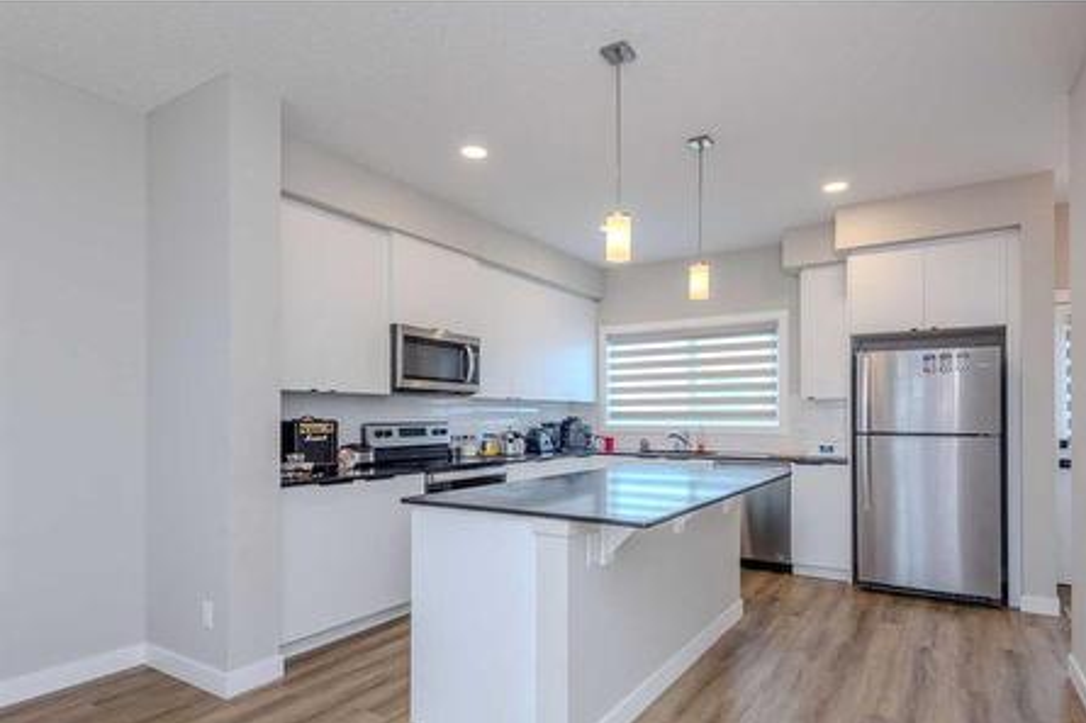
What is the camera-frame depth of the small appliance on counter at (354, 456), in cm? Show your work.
Opposite edges: (337, 457), (374, 457)
Actual size parallel to the image plane: about 21.7 cm
Size in the image = 374 - 337 = 37 px
Focal length: about 620 px
Depth = focal length * actual size / size in the image = 620 * 21.7 / 37 = 363.6 cm
